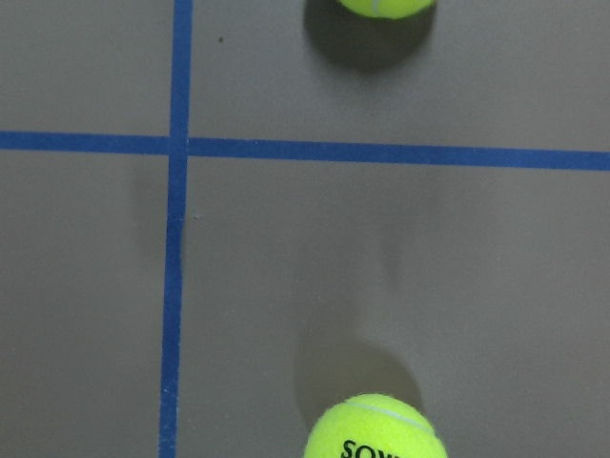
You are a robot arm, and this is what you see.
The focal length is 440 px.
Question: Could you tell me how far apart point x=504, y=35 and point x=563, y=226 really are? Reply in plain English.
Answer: Somewhere around 9.5 centimetres.

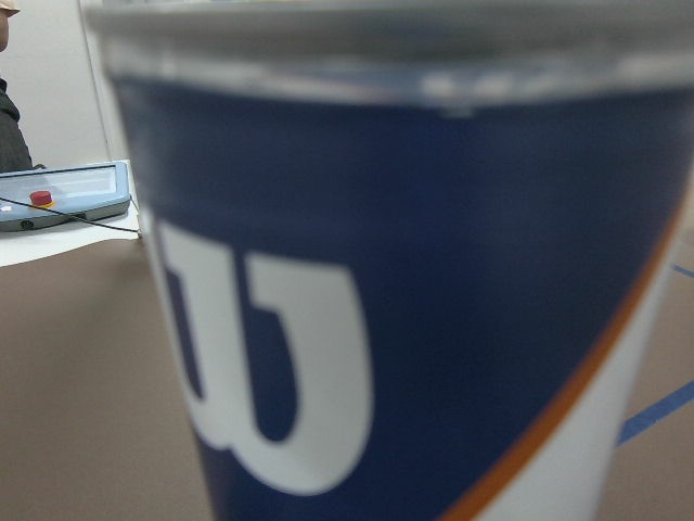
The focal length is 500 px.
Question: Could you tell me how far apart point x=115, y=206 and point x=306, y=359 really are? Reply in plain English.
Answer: Somewhere around 76.3 centimetres.

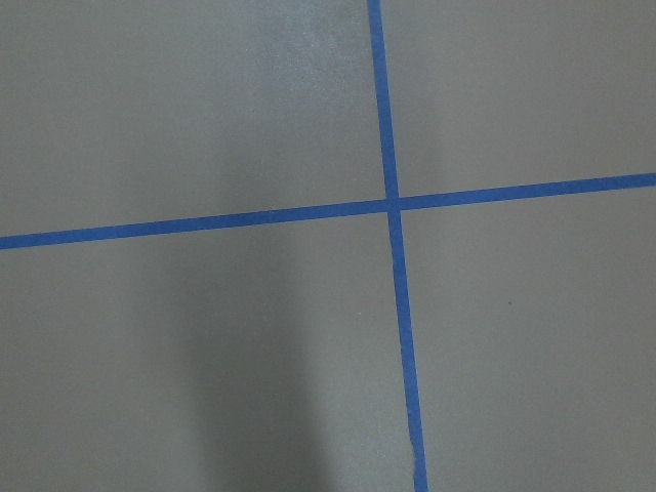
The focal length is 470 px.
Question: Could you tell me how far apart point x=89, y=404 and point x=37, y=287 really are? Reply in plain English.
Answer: Somewhere around 10.3 centimetres.

